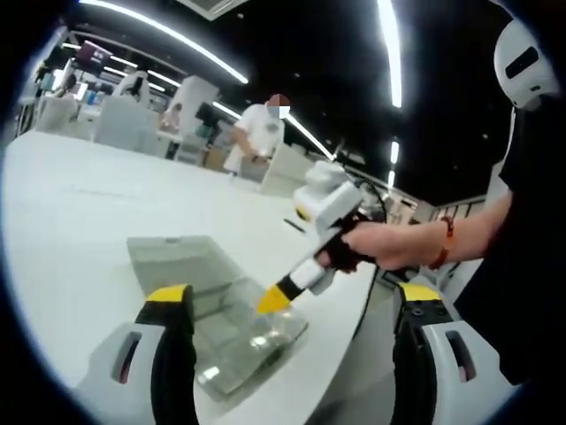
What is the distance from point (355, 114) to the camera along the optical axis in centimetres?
343.9

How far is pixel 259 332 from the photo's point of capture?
0.221 metres

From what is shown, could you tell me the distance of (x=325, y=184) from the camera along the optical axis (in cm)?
20.9

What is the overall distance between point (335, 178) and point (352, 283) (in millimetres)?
419

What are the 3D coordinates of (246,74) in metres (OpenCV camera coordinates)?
(-1.023, -2.992, 3.465)

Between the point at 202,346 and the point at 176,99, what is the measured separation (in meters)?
5.448

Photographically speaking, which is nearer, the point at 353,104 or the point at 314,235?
the point at 314,235

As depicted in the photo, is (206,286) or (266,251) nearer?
(206,286)

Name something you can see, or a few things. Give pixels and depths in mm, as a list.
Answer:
- fixture (233,332): 201 mm

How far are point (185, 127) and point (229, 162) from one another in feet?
12.096

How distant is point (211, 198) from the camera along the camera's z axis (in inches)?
26.92

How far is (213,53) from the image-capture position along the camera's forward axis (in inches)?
98.64

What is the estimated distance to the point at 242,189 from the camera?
110.7 cm

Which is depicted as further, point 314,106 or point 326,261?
point 314,106

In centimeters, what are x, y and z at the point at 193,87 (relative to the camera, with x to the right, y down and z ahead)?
(-260.6, -315.3, 378.2)

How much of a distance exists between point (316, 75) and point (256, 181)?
2510mm

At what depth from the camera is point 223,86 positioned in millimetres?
4168

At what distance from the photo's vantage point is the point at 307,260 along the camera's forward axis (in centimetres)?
18.2
